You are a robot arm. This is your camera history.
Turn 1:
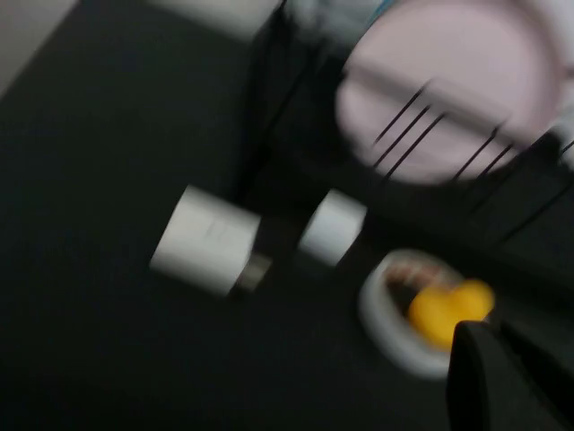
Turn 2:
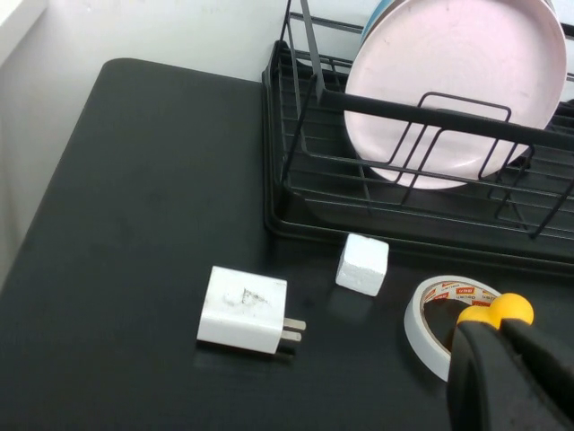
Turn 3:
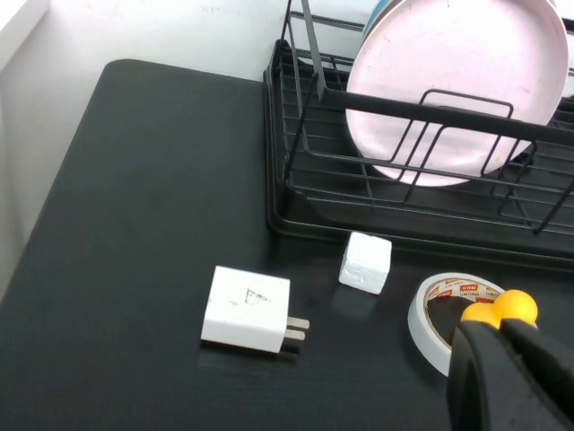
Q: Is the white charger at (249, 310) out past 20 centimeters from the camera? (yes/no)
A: Yes.
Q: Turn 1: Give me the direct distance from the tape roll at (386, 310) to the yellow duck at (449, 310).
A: 4.8 centimeters.
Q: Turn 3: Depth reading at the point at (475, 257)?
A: 47.6 centimeters.
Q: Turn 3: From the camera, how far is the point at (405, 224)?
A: 46.6 centimeters.
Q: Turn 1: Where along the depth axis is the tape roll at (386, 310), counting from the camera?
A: 38.5 centimeters.
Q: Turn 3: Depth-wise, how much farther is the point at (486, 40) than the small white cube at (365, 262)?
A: 7.1 centimeters.
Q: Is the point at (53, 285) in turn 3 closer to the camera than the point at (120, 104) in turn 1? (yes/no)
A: Yes.
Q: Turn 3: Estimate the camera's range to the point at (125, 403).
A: 31.8 centimeters.
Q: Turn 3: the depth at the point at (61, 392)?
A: 31.5 centimeters.
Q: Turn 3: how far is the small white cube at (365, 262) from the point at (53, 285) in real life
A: 22.3 centimeters.
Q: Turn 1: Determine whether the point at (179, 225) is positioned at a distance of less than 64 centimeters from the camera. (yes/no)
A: Yes.
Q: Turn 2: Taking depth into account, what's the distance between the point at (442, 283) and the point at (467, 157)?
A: 16.5 centimeters.
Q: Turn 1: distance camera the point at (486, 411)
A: 7.6 centimeters.
